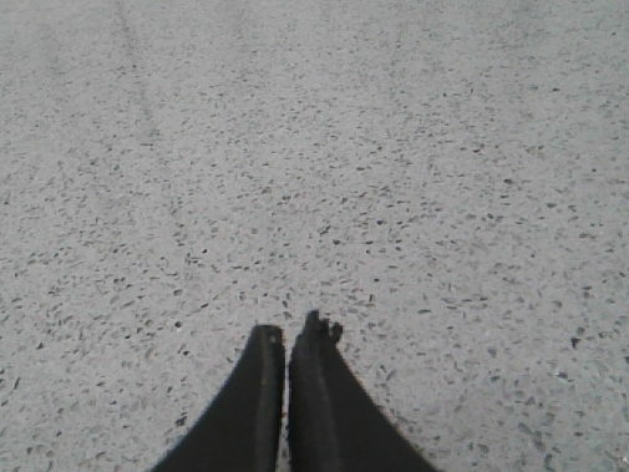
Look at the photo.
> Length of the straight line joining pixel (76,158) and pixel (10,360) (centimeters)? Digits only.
11.4
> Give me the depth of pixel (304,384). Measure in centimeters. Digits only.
9.3
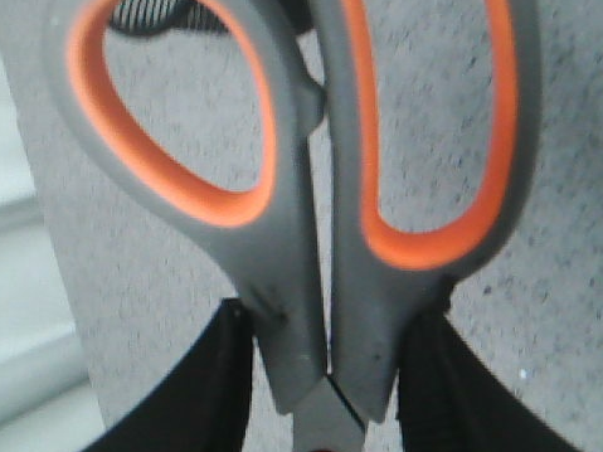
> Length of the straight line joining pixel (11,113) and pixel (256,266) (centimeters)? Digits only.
47.6
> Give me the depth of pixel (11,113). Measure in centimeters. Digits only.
51.2
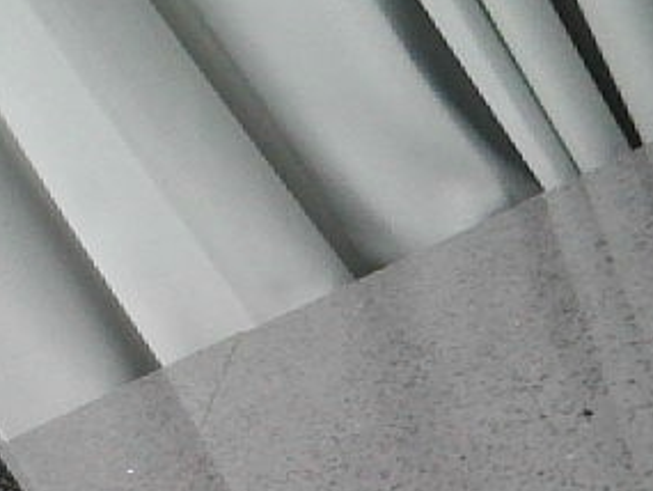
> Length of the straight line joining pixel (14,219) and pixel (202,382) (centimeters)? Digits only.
16.2
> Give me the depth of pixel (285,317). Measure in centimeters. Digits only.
63.2
